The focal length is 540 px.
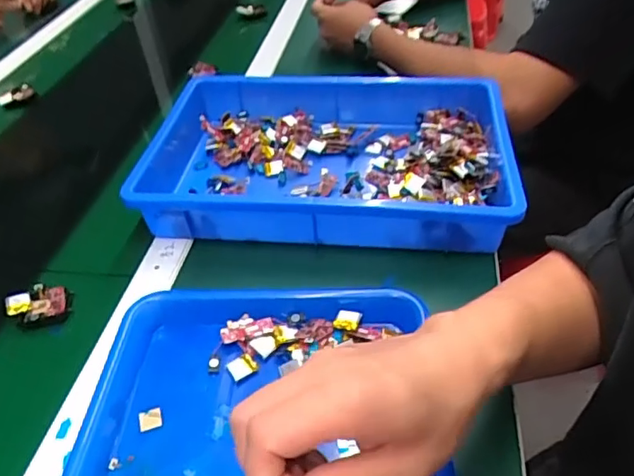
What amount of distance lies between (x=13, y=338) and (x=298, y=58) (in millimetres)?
599

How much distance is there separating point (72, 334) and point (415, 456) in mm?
354

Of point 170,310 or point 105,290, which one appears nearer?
point 170,310

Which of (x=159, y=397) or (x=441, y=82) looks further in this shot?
(x=441, y=82)

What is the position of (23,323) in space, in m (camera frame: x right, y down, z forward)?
(-0.259, 0.075, 0.480)

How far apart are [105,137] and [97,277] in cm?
98.9

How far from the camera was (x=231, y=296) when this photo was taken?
1.495 ft

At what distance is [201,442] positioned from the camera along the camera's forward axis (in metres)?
0.387

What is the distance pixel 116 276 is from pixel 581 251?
0.404 m

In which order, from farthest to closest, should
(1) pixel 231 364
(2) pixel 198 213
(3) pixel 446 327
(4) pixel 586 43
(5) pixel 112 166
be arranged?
(5) pixel 112 166
(4) pixel 586 43
(2) pixel 198 213
(1) pixel 231 364
(3) pixel 446 327

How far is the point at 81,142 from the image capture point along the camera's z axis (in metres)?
1.368

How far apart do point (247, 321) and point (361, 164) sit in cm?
24.6

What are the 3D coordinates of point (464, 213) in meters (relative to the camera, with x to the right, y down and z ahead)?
(0.125, -0.021, 0.462)

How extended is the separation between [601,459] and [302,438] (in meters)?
0.267

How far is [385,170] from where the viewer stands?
1.929 ft

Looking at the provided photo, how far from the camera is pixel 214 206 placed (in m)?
0.501

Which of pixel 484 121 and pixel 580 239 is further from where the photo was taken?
pixel 484 121

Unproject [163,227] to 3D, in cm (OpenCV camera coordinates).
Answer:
(-15.1, -1.1, 53.6)

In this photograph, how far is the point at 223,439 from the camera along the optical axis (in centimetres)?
38.6

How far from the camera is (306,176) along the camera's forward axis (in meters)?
0.599

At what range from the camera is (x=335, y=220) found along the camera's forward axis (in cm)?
49.3

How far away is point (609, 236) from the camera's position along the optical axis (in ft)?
1.157

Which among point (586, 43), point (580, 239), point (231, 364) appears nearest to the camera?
point (580, 239)
